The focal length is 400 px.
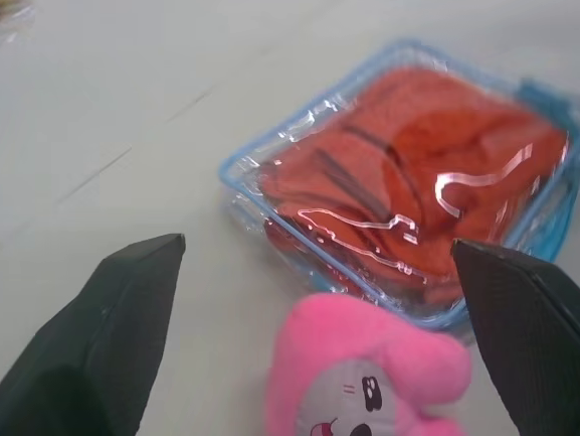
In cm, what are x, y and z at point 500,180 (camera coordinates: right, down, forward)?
(13.2, -2.3, 24.7)

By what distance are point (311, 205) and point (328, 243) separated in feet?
0.093

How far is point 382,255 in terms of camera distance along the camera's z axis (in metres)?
0.229

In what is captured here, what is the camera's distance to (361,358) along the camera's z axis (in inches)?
6.50

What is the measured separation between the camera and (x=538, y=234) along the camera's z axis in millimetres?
244

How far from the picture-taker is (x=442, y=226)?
0.773 ft

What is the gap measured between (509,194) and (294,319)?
15.6 cm

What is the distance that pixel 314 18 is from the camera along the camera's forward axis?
1.419 ft

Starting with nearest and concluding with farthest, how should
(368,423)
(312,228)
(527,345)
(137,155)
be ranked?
1. (527,345)
2. (368,423)
3. (312,228)
4. (137,155)

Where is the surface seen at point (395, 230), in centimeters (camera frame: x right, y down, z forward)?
(6.3, 0.7, 23.7)

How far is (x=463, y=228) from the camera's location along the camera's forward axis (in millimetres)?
234

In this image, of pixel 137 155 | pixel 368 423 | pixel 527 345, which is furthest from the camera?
pixel 137 155

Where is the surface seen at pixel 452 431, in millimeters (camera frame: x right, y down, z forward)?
(69, 91, 164)

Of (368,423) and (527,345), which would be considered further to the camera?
(368,423)

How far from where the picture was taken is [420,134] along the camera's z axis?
0.897ft

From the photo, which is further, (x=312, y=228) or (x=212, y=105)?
(x=212, y=105)

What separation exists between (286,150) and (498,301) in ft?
0.745

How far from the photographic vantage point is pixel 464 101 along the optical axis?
28.9 centimetres

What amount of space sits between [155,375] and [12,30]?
1.926ft

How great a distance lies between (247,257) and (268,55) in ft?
0.785

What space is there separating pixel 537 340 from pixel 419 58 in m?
0.327

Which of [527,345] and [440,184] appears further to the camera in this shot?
[440,184]

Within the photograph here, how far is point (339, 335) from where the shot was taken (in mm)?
174
